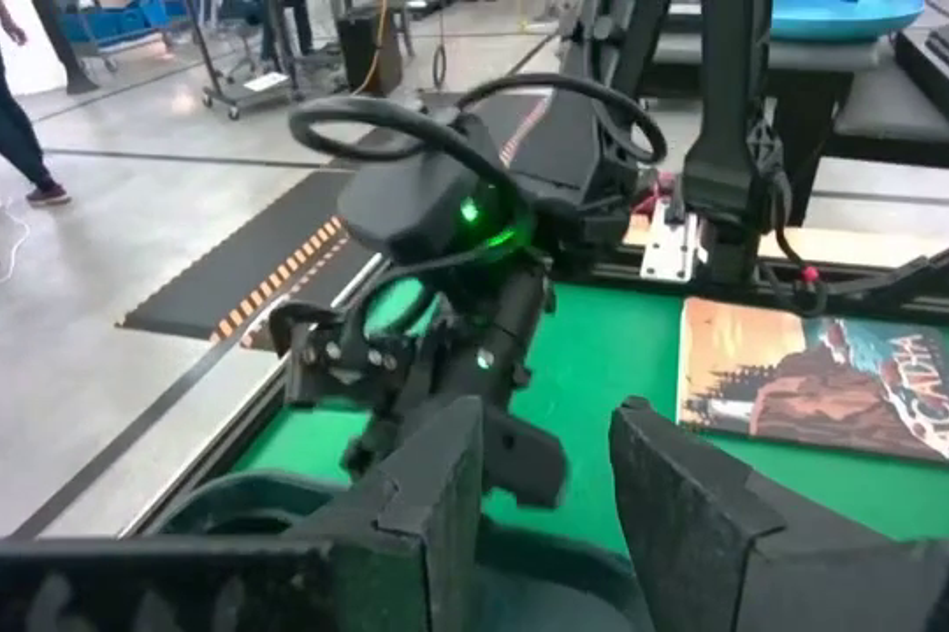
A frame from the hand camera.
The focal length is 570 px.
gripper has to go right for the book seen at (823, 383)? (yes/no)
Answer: Yes
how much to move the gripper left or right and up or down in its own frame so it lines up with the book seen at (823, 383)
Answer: Move the gripper 25.9 cm to the right and 15.1 cm down.
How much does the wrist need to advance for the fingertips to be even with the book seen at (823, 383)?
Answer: The book seen at (823, 383): 32.3 cm.
